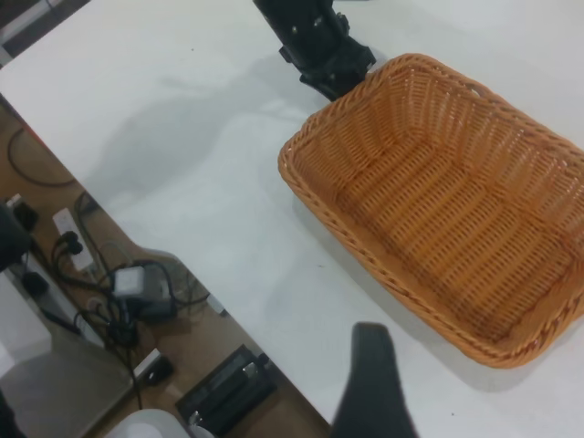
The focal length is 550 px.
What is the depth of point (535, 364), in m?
0.50
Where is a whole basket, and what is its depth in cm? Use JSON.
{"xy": [448, 200], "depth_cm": 57.4}
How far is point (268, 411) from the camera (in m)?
1.39
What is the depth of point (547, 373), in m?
0.49
